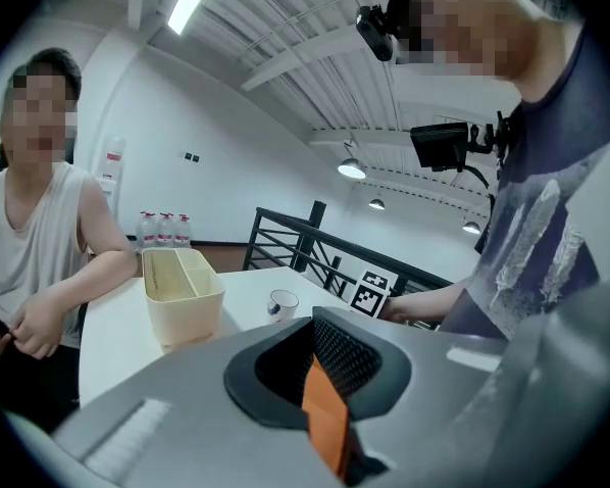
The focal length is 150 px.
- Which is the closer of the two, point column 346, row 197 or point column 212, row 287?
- Point column 212, row 287.
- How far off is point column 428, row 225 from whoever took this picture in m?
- Approximately 3.48 m.
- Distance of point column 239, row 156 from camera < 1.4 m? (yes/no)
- No.
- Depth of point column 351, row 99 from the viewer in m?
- Approximately 1.81 m.
